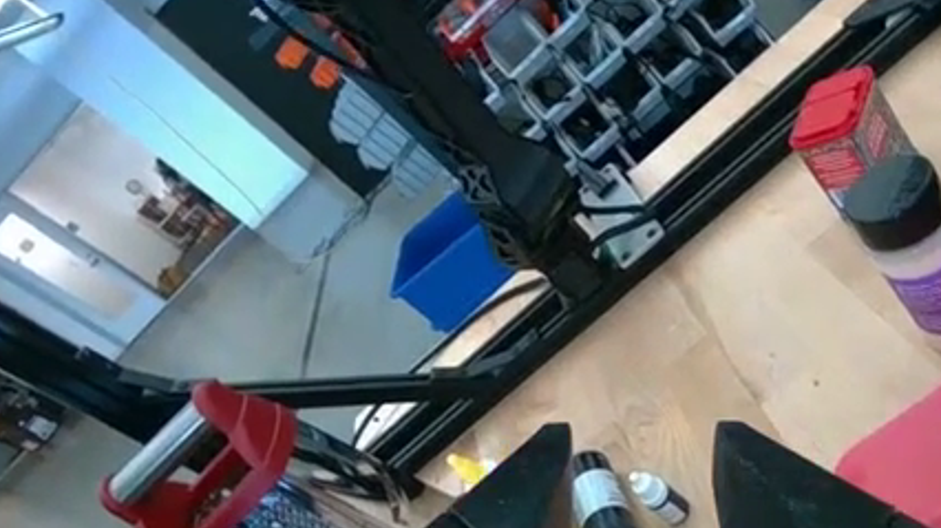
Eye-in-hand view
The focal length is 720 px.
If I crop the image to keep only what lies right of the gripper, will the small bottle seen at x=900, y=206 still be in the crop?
Yes
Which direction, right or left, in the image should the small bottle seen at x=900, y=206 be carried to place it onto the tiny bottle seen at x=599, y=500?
Left
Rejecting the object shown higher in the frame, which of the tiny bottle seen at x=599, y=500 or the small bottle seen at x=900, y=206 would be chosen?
The tiny bottle
